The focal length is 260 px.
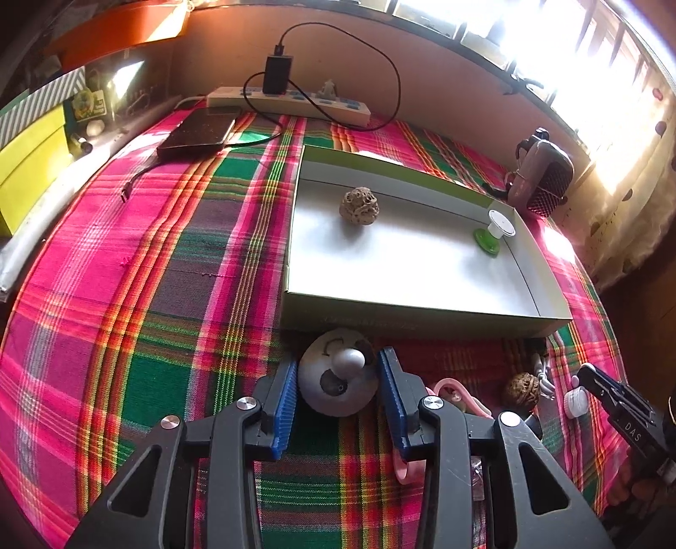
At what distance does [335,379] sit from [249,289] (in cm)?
7.6

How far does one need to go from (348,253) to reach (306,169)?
0.091m

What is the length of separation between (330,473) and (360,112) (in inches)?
16.73

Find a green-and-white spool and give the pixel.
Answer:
[494,232]

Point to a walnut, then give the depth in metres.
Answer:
(360, 206), 0.177 metres

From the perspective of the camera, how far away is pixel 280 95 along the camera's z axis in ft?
1.022

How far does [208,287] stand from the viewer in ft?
0.458

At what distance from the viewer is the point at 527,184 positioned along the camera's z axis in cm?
28.7

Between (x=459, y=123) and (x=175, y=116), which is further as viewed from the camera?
(x=459, y=123)

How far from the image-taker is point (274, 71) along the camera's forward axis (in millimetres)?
279

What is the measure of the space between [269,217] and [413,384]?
0.499 feet

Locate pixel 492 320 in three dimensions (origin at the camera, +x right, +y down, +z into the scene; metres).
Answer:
(0.094, 0.020, 0.138)

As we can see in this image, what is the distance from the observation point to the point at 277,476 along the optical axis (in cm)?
9.4

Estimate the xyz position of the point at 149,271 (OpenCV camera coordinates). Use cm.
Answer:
(-12.0, -1.0, 13.4)

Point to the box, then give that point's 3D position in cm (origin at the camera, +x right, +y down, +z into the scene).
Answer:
(423, 315), at (4.3, 1.4, 12.7)

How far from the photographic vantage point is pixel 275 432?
0.228 feet

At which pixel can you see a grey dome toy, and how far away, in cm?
(338, 380), 10.2 cm

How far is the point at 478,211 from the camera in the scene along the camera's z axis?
0.810ft

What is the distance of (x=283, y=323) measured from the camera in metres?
0.130

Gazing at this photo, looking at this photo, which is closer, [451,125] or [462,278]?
[462,278]

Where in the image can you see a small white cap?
(576, 401)

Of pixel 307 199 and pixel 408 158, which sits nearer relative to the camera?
pixel 307 199
